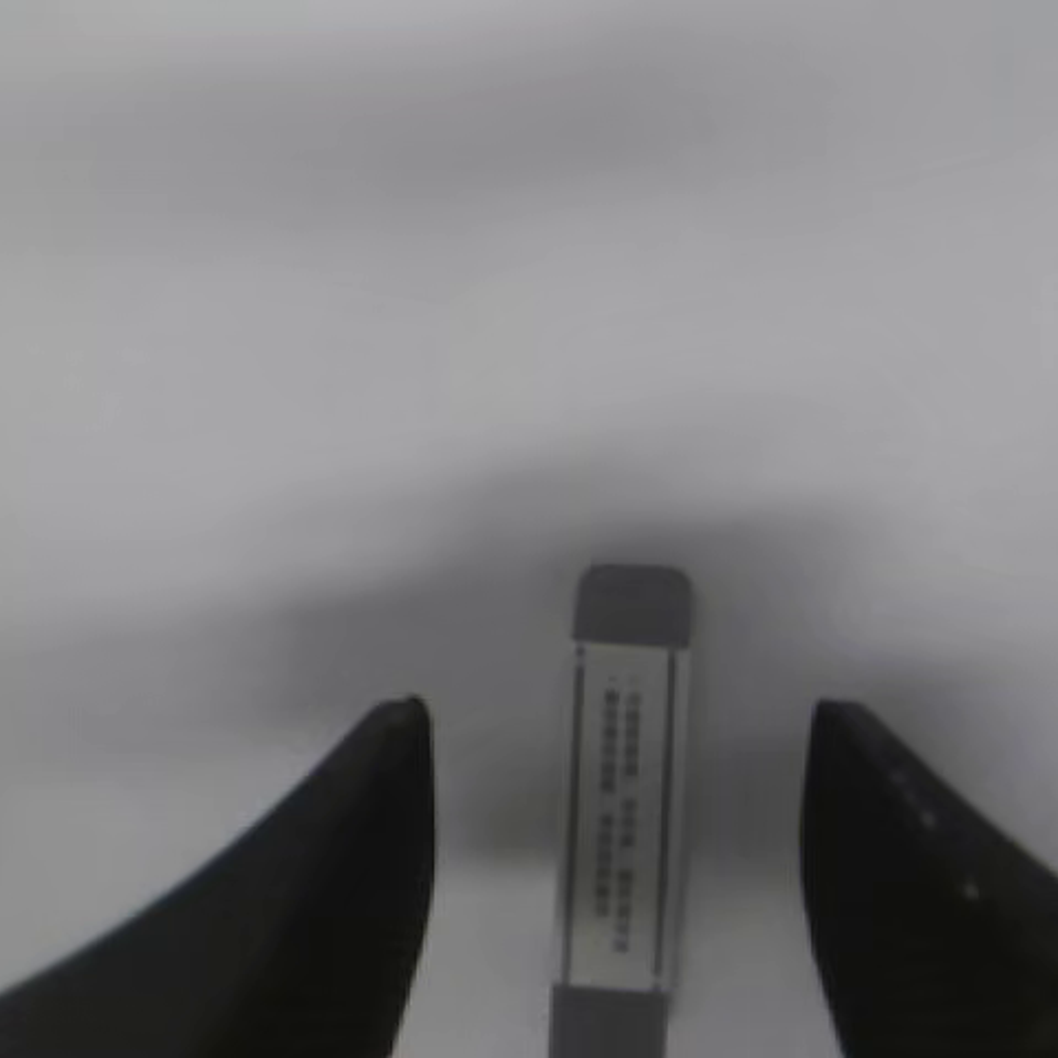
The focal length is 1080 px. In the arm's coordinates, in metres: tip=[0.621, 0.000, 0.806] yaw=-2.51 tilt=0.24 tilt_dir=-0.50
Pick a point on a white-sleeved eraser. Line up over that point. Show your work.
White-sleeved eraser: pixel (629, 825)
Spot straight below the gripper: (628, 744)
Offset right in the image ≈ 0.000 m
Offset up in the image ≈ -0.010 m
Image right, in the arm's axes = (cos(yaw), sin(yaw)) = (cos(-2.51), sin(-2.51)) = (-0.807, -0.590)
Image up, in the arm's axes = (-sin(yaw), cos(yaw)) = (0.590, -0.807)
Move = offset right × image right + offset up × image up = 0.000 × (-0.807, -0.590) + (-0.010) × (0.590, -0.807) = (-0.006, 0.008) m
New position = tip + move = (0.621, 0.000) + (-0.006, 0.008) = (0.615, 0.008) m
Length of the move = √((-0.006)² + 0.008²) = 0.010 m
Lined up before the move (within 0.02 m)? 0.010 < 0.02, so yes
